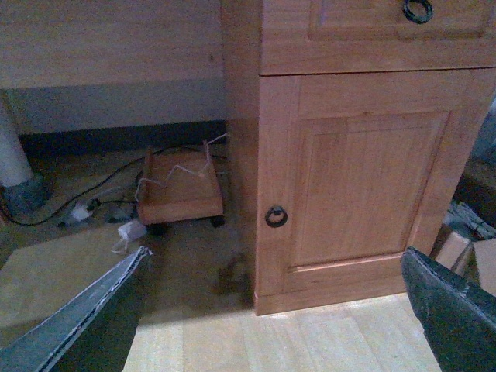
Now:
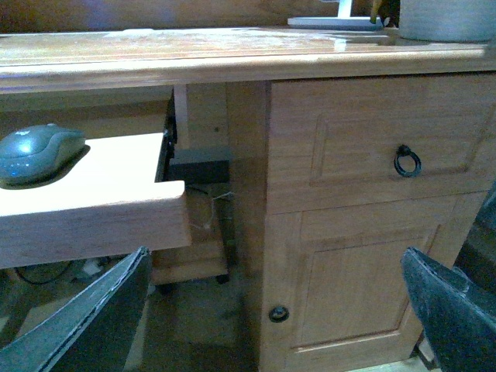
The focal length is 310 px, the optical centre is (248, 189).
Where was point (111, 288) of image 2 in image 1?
on the gripper
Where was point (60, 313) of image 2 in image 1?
on the gripper
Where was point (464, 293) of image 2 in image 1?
on the gripper
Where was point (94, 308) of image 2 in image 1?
on the gripper
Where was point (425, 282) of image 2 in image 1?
on the gripper
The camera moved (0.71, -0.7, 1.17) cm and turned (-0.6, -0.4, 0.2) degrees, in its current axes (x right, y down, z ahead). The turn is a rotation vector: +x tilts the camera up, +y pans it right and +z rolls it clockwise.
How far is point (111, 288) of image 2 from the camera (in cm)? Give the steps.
In image 1: it moves with the camera, so can't triangulate
Estimated depth: about 7.8 cm
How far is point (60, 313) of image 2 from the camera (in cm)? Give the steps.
In image 1: it moves with the camera, so can't triangulate
Estimated depth: about 7.0 cm
